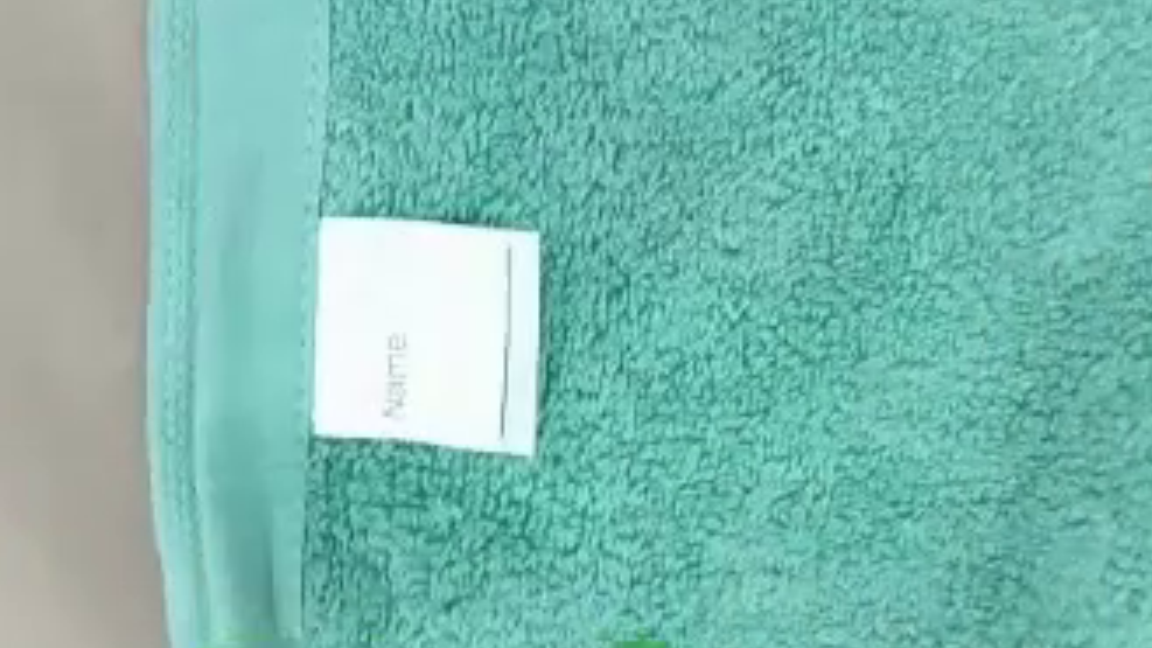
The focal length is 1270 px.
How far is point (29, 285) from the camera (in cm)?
17.7
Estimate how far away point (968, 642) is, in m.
0.202
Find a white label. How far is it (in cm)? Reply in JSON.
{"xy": [425, 338], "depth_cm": 18.2}
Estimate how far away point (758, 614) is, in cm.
19.8
